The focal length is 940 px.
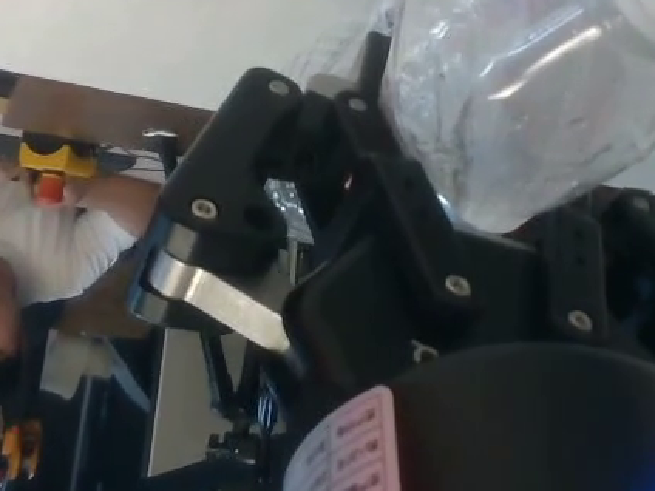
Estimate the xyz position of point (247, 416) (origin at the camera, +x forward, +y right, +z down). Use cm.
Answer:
(112.1, -9.4, 20.2)

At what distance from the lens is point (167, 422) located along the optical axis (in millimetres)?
1399

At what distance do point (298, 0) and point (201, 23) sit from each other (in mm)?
75

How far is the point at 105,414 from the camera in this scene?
14.387ft

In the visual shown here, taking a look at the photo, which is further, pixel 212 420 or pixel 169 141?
pixel 212 420

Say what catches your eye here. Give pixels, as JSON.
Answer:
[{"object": "bottle", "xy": [532, 77]}]

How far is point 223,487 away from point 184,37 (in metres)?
0.783

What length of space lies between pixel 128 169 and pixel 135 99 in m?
0.843

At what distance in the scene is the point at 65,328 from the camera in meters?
3.396

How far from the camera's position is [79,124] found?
1099 millimetres

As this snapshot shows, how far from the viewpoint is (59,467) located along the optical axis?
14.332ft

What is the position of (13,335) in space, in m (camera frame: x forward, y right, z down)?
(1.878, -0.625, 0.179)

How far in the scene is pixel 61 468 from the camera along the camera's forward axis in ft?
14.359

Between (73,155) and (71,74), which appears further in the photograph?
(73,155)

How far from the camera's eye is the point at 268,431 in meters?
1.114

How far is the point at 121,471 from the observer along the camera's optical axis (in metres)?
4.387

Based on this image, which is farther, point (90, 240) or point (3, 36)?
point (90, 240)

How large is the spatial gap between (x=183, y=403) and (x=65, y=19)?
990 mm
